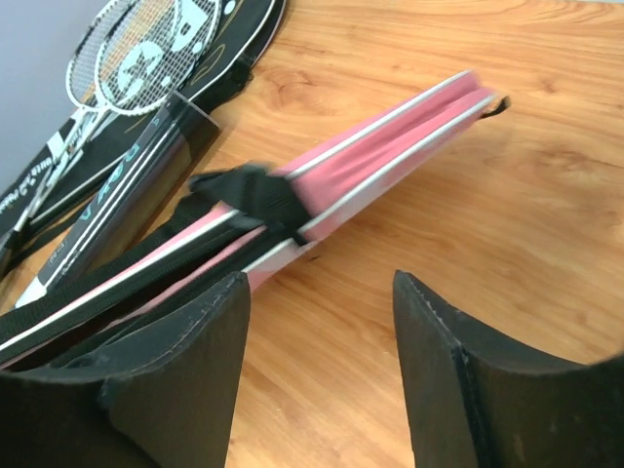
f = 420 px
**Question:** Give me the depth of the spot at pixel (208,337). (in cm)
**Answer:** 9.6

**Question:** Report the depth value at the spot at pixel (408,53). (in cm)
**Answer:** 42.9

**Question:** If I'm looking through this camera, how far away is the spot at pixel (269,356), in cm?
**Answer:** 39.2

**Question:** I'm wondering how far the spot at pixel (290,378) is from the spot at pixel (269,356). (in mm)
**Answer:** 31

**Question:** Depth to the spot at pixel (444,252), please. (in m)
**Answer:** 0.345

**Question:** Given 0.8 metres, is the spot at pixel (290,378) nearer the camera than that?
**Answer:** yes

